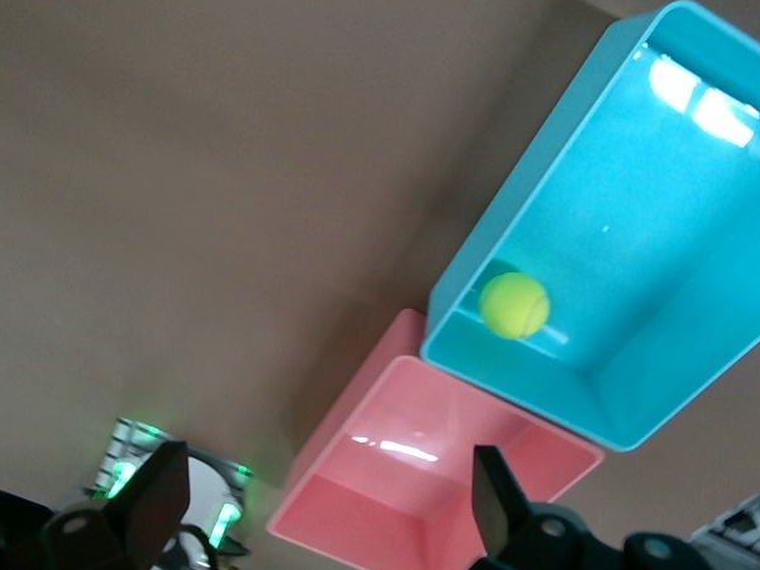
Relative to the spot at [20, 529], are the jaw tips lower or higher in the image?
higher
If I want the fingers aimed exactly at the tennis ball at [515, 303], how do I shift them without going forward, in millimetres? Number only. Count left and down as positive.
(-150, -5)
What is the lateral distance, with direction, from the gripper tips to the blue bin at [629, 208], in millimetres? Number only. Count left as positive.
-259
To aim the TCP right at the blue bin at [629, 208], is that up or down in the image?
up
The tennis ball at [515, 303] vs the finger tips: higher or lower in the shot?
higher
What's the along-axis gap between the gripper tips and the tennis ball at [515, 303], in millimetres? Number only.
283
